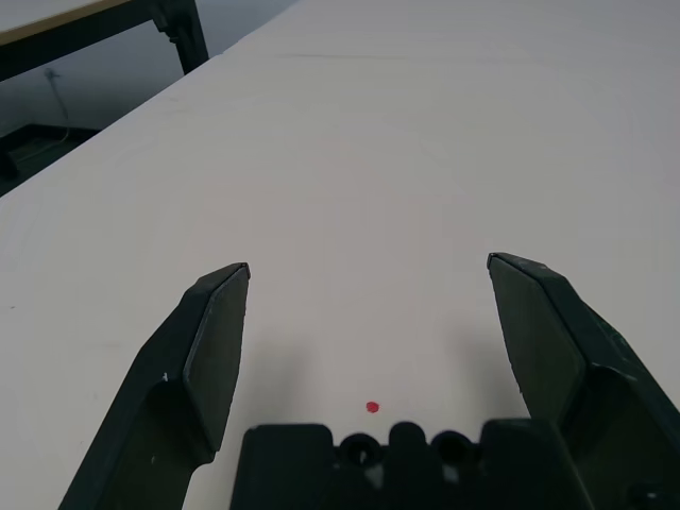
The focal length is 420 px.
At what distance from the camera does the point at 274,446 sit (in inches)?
2.44

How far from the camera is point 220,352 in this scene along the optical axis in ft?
0.318

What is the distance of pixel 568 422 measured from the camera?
81 mm

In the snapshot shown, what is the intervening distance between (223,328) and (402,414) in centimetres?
7.3

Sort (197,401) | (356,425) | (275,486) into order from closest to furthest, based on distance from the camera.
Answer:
(275,486)
(197,401)
(356,425)

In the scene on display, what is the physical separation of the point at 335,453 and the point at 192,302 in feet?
0.165

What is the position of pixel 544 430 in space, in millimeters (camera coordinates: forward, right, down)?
(62, 30, 26)

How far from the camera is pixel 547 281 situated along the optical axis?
0.097 m

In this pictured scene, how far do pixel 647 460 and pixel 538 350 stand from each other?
3.1 cm

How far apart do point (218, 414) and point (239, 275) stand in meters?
0.038

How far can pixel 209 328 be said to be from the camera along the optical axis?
0.091 meters

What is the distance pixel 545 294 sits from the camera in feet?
0.304

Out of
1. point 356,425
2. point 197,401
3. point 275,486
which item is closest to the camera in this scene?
point 275,486

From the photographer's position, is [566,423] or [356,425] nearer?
[566,423]

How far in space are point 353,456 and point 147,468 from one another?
1.38 inches

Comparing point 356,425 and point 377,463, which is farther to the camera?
point 356,425

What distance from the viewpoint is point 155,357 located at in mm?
80

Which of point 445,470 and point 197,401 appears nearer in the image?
point 445,470

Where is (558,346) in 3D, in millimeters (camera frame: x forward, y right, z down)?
(85, 44, 18)

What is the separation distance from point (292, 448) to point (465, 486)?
0.97 inches

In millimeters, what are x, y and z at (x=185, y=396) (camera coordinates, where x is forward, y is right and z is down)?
(77, -29, 26)

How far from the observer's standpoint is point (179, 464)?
0.081 meters

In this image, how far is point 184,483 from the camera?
0.082 meters
